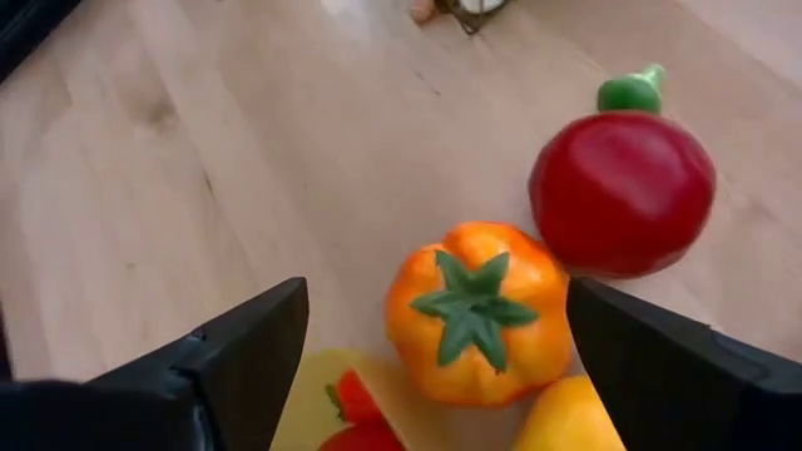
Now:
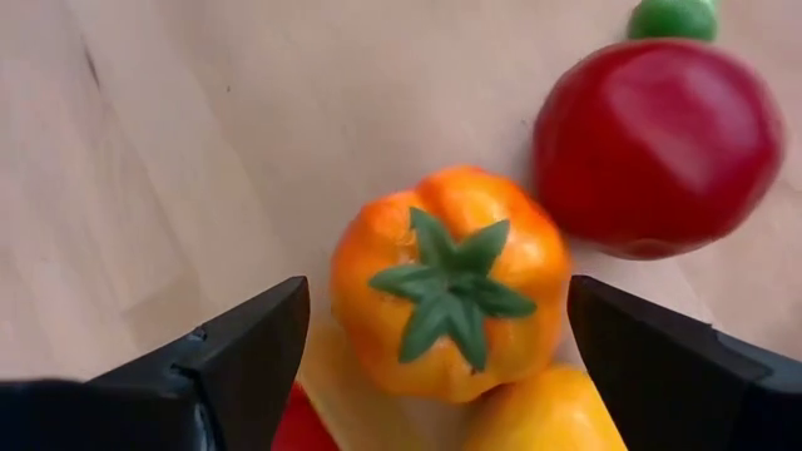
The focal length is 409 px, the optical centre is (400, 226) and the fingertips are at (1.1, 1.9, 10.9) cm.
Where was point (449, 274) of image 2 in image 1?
[469, 297]
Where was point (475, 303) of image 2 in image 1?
[492, 317]
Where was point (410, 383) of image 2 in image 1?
[448, 385]
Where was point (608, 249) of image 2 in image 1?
[601, 272]
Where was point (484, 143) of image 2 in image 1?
[499, 205]
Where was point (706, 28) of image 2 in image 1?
[649, 101]
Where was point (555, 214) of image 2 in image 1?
[554, 248]
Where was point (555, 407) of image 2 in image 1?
[574, 406]
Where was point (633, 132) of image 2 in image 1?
[595, 180]
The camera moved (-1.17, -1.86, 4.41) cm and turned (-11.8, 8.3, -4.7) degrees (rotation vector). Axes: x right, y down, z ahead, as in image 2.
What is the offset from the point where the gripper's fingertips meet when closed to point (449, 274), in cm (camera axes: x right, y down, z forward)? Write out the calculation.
Same point in image 1: (469, 297)
Lens distortion: small
Corrected for the turn = (469, 297) rotated by (11.8, -8.3, 4.7) degrees = (406, 214)
Shift in y = 214 - 274 = -60 px
Pixels from centre = 214 - 226 = -12 px
Depth = (focal length * move down - pixels from centre * move ahead) / shift = (409 * (-1.86) - (-12) * 4.41) / (-60) = (-760.74 - (-52.92)) / (-60) = -707.82 / (-60) = 11.8 cm
Right of the camera = (x - centre x) * depth / focal length = (449 - 400) * 11.8 / 409 = 1.4 cm
Down from the camera = (y - centre y) * depth / focal length = (274 - 226) * 11.8 / 409 = 1.4 cm
From the fingertips = (right, down, depth) - fingertips = (1.4, 1.4, 11.8) - (1.1, 1.9, 10.9) = (0.3, -0.5, 0.9) cm
Is that point where the fingertips would close? maybe
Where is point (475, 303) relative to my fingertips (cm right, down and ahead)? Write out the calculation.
Same point in image 1: (492, 317)
Lens distortion: small
Corrected for the turn = (492, 317) rotated by (11.8, -8.3, 4.7) degrees = (426, 235)
Shift in y = 235 - 303 = -68 px
Pixels from centre = 235 - 226 = 9 px
Depth = (focal length * move down - pixels from centre * move ahead) / shift = (409 * (-1.86) - 9 * 4.41) / (-68) = (-760.74 - 39.69) / (-68) = -800.43 / (-68) = 11.8 cm
Right of the camera = (x - centre x) * depth / focal length = (475 - 400) * 11.8 / 409 = 2.2 cm
Down from the camera = (y - centre y) * depth / focal length = (303 - 226) * 11.8 / 409 = 2.2 cm
From the fingertips = (right, down, depth) - fingertips = (2.2, 2.2, 11.8) - (1.1, 1.9, 10.9) = (1.1, 0.3, 0.9) cm
Is that point where the fingertips would close? maybe
